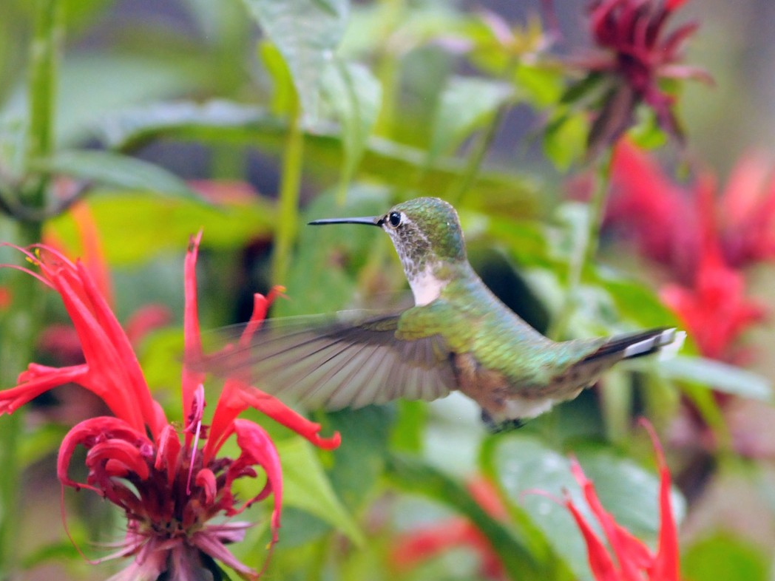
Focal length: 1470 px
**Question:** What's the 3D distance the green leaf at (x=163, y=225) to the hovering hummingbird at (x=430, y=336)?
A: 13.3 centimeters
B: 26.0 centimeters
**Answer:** A

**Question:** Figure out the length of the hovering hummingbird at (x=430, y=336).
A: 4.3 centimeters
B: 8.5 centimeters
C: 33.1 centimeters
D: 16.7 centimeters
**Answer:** B

